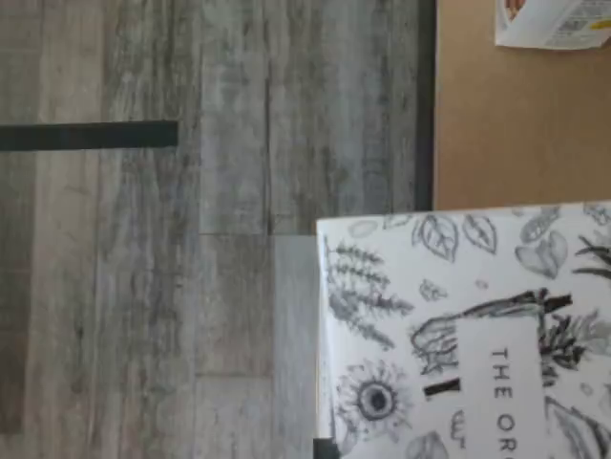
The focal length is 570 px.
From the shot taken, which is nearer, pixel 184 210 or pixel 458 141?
pixel 458 141

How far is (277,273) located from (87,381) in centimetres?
15.0

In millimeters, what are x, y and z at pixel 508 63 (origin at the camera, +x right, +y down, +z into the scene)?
(109, -98, 324)

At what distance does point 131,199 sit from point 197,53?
114 millimetres

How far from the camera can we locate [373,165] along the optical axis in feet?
1.31

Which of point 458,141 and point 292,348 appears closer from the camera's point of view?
point 458,141

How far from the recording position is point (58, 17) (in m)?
0.42

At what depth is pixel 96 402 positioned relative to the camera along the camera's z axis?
1.304 feet

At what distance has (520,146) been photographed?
0.32 m

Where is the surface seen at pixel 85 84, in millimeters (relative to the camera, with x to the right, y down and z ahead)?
(-163, -111, 415)

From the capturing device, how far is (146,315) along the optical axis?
400 millimetres

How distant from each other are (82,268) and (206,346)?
0.10 m

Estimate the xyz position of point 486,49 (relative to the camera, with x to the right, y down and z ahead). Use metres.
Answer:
(0.097, -0.107, 0.325)

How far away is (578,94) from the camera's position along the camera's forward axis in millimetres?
320

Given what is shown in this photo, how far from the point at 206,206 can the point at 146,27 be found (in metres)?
0.14

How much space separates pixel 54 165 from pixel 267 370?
8.22 inches

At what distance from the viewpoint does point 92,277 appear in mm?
404

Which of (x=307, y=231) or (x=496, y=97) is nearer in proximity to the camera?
(x=496, y=97)

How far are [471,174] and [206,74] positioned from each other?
0.20m

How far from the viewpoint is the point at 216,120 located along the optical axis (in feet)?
1.33

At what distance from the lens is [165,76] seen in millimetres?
411
